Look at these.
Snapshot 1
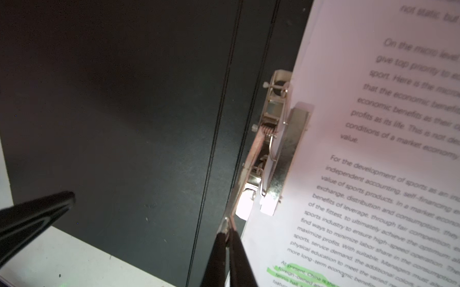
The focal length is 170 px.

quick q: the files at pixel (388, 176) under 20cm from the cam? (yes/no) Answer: yes
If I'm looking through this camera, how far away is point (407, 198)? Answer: 10.1cm
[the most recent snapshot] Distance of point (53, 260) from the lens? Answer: 23.2cm
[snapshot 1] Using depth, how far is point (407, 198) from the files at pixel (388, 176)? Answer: 1.7cm
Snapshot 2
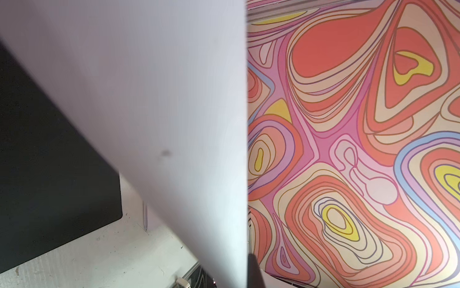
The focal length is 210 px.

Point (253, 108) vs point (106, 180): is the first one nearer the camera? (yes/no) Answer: no
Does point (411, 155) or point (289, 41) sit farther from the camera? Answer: point (289, 41)
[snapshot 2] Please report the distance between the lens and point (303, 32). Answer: 73.7cm
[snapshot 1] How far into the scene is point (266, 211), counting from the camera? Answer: 12.5cm
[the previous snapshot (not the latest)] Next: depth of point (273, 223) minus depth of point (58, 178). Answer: -4.7cm
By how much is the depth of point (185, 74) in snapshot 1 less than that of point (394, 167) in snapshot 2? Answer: 52.9cm
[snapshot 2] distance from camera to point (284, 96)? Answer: 78.9cm
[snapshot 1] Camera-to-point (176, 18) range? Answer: 10.5cm
